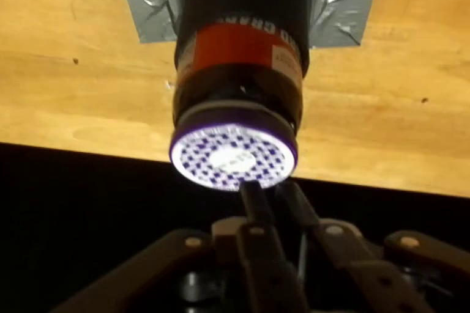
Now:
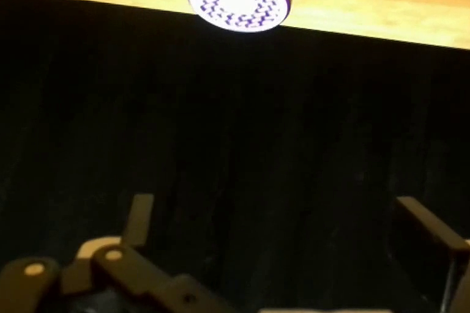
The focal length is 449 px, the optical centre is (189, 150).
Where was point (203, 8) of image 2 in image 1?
[186, 165]
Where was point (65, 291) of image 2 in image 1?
on the gripper
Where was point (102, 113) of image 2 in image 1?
[16, 268]
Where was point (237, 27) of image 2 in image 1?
[224, 185]
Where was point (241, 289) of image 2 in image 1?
out of view
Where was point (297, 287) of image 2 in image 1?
out of view
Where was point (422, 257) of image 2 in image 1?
on the gripper
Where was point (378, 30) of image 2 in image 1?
[330, 174]
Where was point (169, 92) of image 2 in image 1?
[98, 239]
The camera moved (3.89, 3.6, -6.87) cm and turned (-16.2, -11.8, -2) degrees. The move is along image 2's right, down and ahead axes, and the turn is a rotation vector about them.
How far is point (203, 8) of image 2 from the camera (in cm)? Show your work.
Match in image 1: (186, 165)
Lens distortion: small
With the camera's turn undone = (186, 165) rotated by (16.2, 11.8, 2) degrees = (283, 36)
Shift in x = 283 - 203 = 80 px
Pixels from centre = 283 - 189 = 94 px
Depth = (focal length · move right - pixels from centre · move ahead) / shift = (449 · 3.89 - 94 · (-6.87)) / 80 = (1746.61 - (-645.78)) / 80 = 2392.39 / 80 = 29.9 cm
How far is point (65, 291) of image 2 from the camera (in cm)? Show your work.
Match in image 1: it moves with the camera, so can't triangulate
Depth by eye ≈ 10.6 cm
